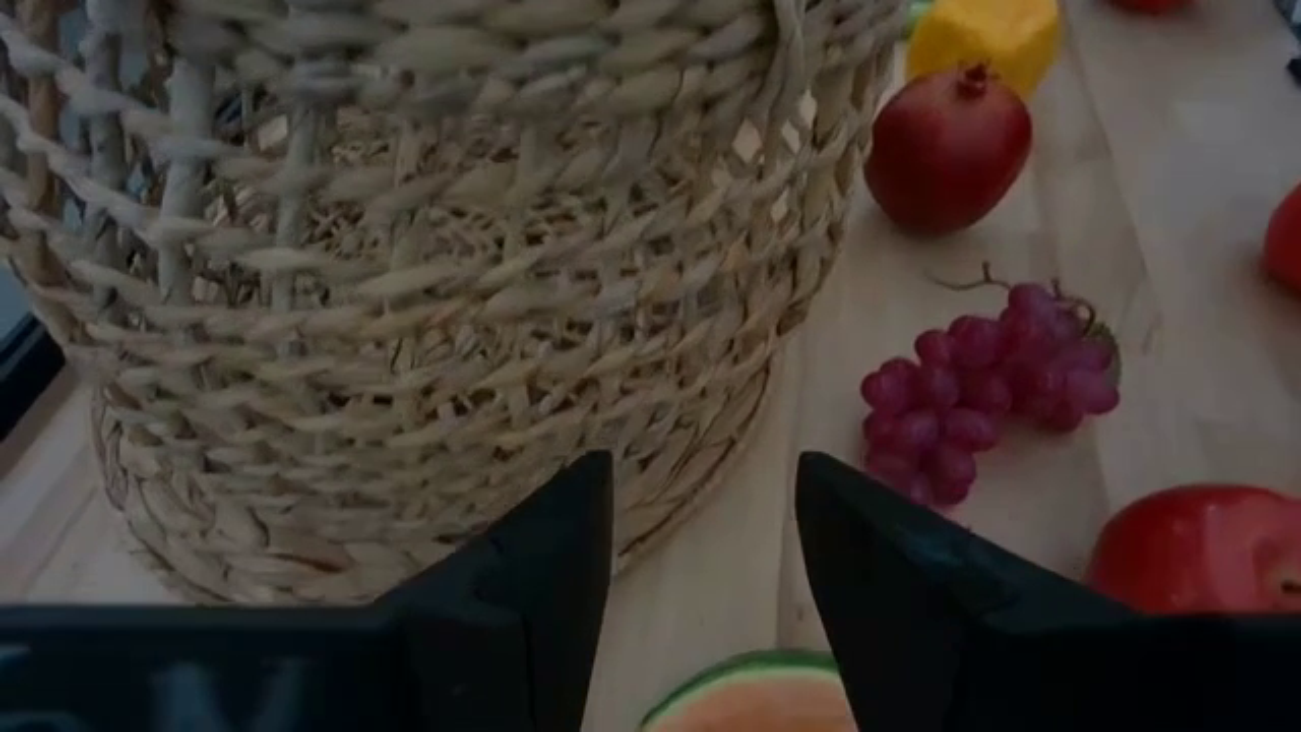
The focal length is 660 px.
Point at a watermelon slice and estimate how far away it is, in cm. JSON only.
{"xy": [769, 692], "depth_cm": 21.8}
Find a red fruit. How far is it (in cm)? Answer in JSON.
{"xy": [950, 129], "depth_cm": 32.4}
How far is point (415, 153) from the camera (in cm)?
14.5
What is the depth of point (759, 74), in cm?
15.9
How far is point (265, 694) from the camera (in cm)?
3.4
